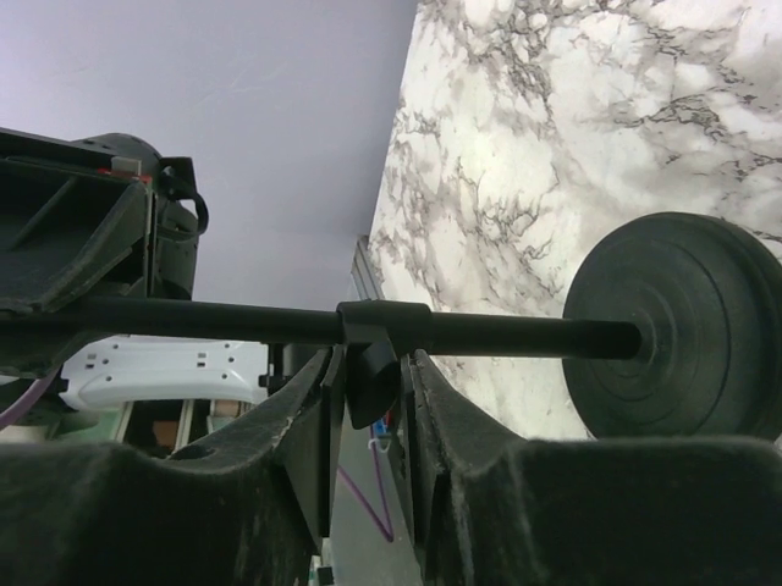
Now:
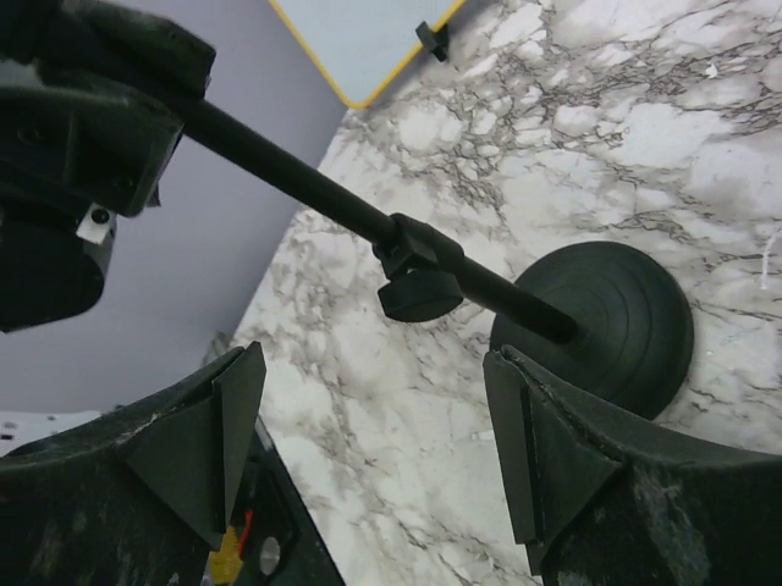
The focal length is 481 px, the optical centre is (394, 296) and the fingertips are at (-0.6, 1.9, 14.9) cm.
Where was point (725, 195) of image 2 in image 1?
[773, 68]
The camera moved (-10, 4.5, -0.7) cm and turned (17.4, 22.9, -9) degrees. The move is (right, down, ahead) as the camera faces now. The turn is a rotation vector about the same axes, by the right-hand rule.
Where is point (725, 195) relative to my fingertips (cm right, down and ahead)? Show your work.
In image 1: (773, 68)
Lens distortion: small
Corrected for the turn = (773, 68) rotated by (-17.4, -22.9, 9) degrees = (524, 288)
Parallax in x = 524 − 725 = -201 px
Pixels from centre = 524 − 394 = 130 px
Depth = (focal length × move right − pixels from centre × move ahead) / parallax = (481 × (-10) − 130 × (-0.7)) / (-201) = (-4810 − (-91)) / (-201) = -4719 / (-201) = 23.5 cm
Right of the camera ≈ 16.4 cm
Down from the camera ≈ -5.0 cm
Offset = (right, down, depth) − fingertips = (16.4, -5.0, 23.5) − (-0.6, 1.9, 14.9) = (17.0, -6.9, 8.6) cm
Would the fingertips close on that exact spot? no
